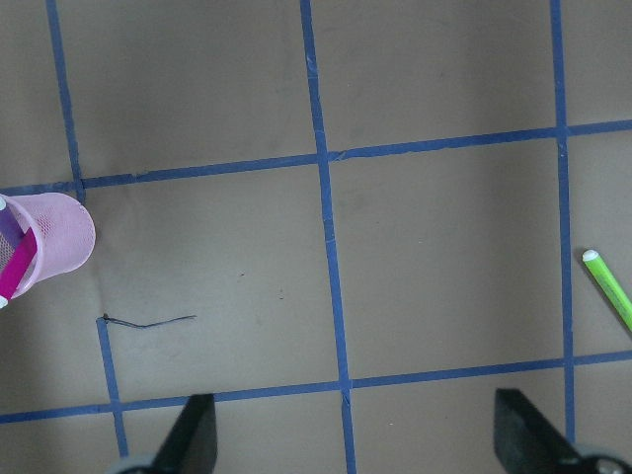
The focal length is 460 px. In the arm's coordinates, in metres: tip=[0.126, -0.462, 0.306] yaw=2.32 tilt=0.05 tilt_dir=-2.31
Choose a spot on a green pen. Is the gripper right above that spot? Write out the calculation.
Green pen: pixel (595, 264)
Going straight down, the gripper lands at: (332, 273)
Offset right in the picture ≈ 0.263 m
Offset up in the picture ≈ 0.005 m
Picture right, in the arm's axes = (cos(yaw), sin(yaw)) = (cos(2.32), sin(2.32)) = (-0.681, 0.732)
Picture up, in the arm's axes = (-sin(yaw), cos(yaw)) = (-0.732, -0.681)
Move = offset right * picture right + offset up * picture up = 0.263 * (-0.681, 0.732) + 0.005 * (-0.732, -0.681) = (-0.183, 0.189) m
Goal = tip + move = (0.126, -0.462) + (-0.183, 0.189) = (-0.057, -0.273) m
Distance to move = sqrt((-0.183)^2 + 0.189^2) = 0.263 m
Lined up (within 0.02 m)? 0.263 >= 0.02, so no
